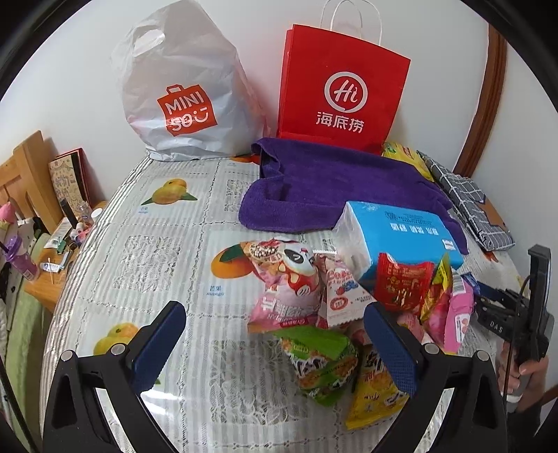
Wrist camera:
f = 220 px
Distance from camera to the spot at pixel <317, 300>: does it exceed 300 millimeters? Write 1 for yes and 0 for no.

0

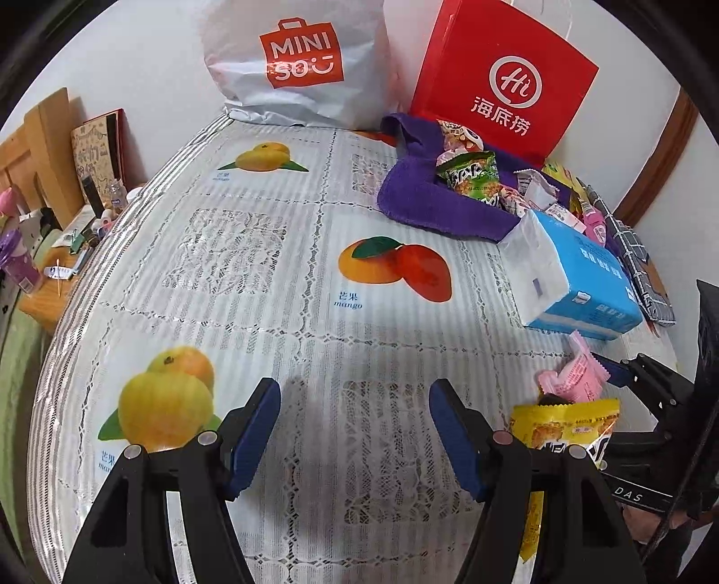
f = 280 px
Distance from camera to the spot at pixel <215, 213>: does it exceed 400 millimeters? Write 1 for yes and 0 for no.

0

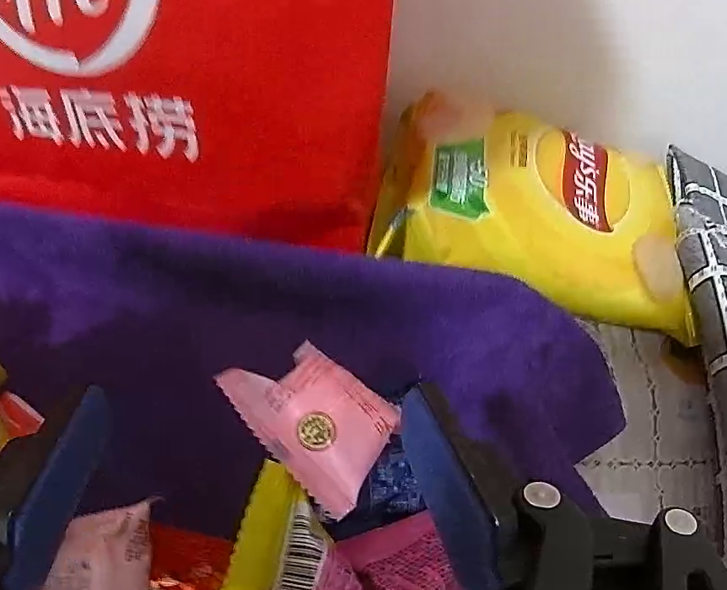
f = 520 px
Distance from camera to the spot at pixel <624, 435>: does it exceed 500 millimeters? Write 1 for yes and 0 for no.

0

